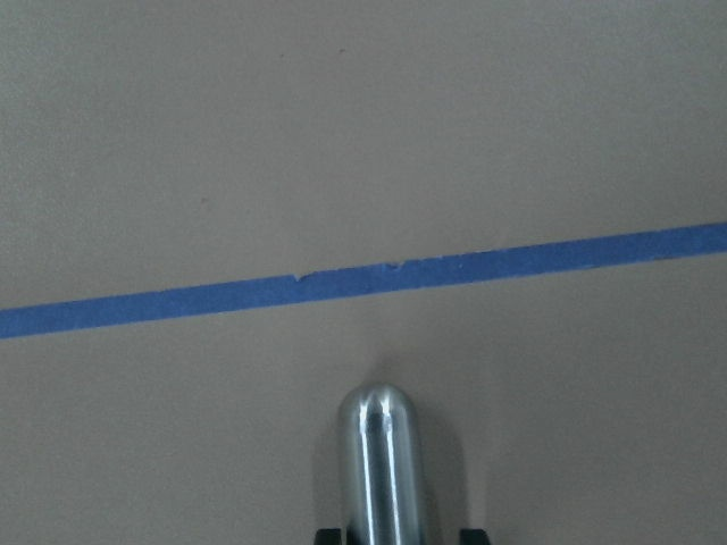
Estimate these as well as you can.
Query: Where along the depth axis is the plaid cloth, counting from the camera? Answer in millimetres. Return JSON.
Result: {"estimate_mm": null}
Query: Give the pixel coordinates of the shiny metal rod. Return JSON.
Result: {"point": [386, 466]}
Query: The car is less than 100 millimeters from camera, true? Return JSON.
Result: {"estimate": null}
Query: Give me the depth of the spot at x=376, y=513. Answer in millimetres. Return JSON.
Result: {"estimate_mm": 152}
